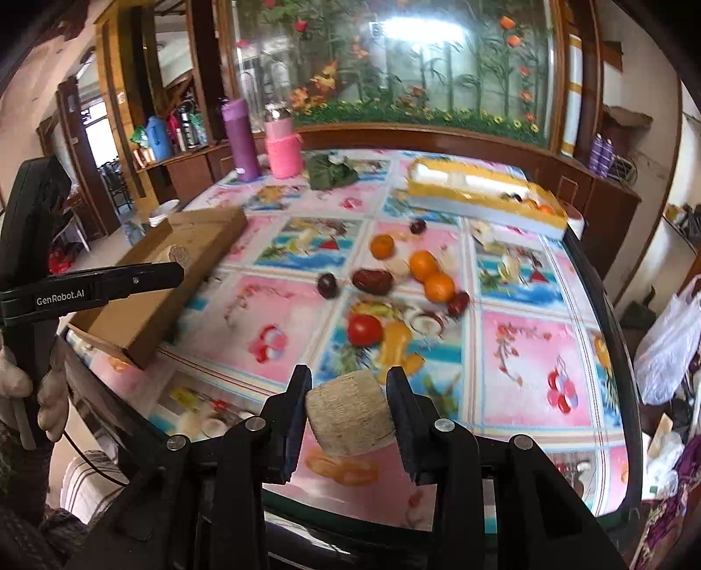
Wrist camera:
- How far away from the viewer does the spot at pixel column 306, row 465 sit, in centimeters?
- Around 17.1 cm.
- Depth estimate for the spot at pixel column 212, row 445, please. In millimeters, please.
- Depth: 66 mm.
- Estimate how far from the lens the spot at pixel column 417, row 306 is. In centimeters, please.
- The spot at pixel column 417, row 306 sits about 27.5 cm away.
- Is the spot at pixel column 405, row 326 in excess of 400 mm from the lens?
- no
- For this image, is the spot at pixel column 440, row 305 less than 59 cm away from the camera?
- yes
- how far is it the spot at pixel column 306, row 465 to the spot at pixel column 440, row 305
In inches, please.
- Best guess: 8.0 in.
